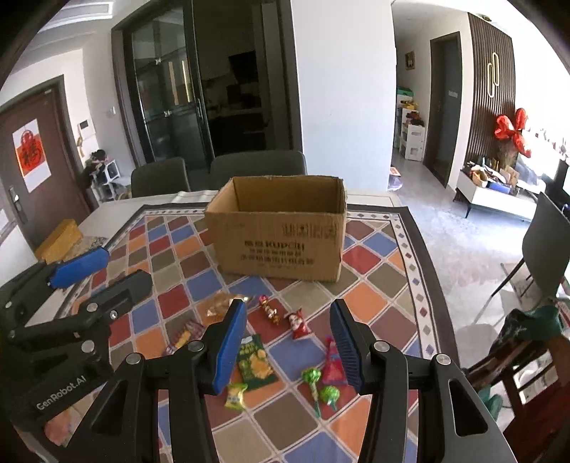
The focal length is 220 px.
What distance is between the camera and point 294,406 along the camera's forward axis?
242 millimetres

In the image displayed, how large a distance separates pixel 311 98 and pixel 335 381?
1.367m

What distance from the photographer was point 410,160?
2.936m

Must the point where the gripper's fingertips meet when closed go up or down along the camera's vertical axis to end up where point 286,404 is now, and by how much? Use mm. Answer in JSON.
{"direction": "down", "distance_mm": 183}

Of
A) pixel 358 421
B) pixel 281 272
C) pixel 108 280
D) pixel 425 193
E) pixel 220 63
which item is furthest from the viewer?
pixel 220 63

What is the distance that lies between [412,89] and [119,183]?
4.426 meters

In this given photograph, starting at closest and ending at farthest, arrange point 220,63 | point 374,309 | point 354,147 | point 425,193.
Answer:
point 374,309 → point 354,147 → point 425,193 → point 220,63

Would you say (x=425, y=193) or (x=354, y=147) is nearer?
(x=354, y=147)

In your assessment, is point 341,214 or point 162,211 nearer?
point 341,214

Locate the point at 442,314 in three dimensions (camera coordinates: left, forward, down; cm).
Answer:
(-28.1, 31.4, 12.6)

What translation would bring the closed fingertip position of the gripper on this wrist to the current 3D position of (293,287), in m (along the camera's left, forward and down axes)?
(-0.008, 0.273, 0.042)

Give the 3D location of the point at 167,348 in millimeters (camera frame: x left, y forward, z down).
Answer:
(208, 308, 178)

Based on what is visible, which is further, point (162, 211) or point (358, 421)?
point (162, 211)

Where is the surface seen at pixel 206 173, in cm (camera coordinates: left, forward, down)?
(69.3, 171.3, -60.8)

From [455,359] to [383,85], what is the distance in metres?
1.368

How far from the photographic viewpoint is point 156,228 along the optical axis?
61.6 centimetres

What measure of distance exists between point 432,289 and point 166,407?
51.5cm

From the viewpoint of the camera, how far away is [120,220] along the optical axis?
697mm

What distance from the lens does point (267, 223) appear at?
33.4cm

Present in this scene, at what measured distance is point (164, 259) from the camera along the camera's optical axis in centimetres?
49.6

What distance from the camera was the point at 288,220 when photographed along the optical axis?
12.77 inches

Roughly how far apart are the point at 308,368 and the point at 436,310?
9.94 inches

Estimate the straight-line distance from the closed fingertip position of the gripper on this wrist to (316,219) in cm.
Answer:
20.3

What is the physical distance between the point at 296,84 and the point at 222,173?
2.636 feet

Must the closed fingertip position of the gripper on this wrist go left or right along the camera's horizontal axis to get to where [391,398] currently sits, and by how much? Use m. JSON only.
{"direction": "right", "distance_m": 0.030}

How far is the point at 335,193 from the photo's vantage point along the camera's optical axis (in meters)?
0.432

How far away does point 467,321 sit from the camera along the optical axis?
3.209 feet
